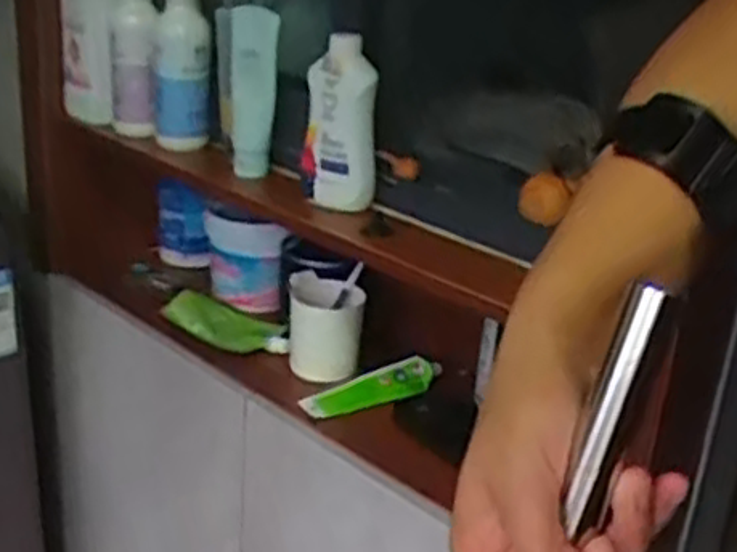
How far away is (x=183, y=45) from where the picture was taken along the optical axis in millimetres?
1194

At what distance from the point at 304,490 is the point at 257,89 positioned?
42.3cm

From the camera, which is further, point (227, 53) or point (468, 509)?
point (227, 53)

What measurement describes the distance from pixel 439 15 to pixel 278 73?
7.24 inches

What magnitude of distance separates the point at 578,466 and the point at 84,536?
48.18 inches

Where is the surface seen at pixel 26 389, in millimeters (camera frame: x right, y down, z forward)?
(-431, 143, 1213)

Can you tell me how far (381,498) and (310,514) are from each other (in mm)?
71

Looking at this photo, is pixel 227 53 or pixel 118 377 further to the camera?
pixel 118 377

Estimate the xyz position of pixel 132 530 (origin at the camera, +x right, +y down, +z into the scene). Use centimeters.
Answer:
(-33.5, 36.1, 136.7)

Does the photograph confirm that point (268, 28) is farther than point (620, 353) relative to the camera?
Yes

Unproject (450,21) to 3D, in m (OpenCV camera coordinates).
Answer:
(0.090, -0.279, 1.058)

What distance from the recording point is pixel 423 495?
91.6cm

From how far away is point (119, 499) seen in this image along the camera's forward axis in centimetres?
134.9

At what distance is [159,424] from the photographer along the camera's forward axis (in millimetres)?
1264

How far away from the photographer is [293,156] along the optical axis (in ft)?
3.422

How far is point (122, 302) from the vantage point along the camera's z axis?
1144 millimetres

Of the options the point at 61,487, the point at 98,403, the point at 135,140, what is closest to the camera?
the point at 135,140

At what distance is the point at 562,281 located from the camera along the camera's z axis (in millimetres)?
409

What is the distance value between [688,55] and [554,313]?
147 mm

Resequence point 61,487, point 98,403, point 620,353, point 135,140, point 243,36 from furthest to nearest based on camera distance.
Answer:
point 61,487 → point 98,403 → point 135,140 → point 243,36 → point 620,353

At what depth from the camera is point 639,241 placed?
417 millimetres

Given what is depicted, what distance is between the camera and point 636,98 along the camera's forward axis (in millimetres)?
457

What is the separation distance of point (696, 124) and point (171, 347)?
32.80 inches
